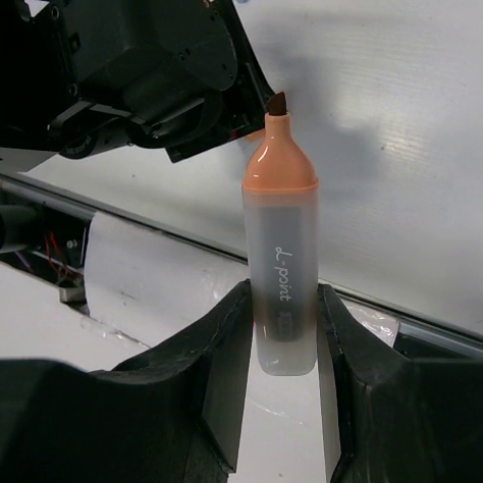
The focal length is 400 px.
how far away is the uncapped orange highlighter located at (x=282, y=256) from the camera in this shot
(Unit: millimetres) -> 125
